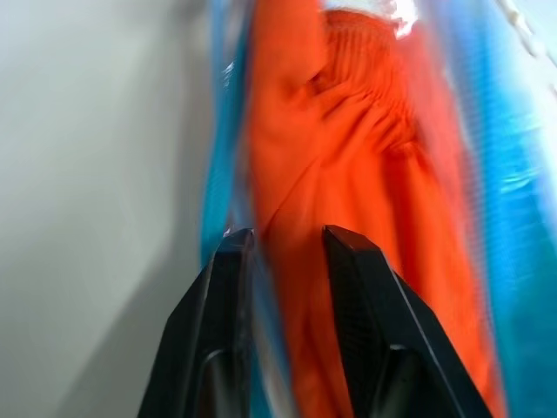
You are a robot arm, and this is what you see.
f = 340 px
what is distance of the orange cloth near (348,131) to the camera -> From the look of it, the orange cloth near (348,131) is 0.117 m from the camera.
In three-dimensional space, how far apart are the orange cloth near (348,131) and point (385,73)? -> Straight-line distance, the orange cloth near (348,131) to point (385,73): 0.031 m.
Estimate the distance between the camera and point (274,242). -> Point (274,242) is at a depth of 0.098 m.
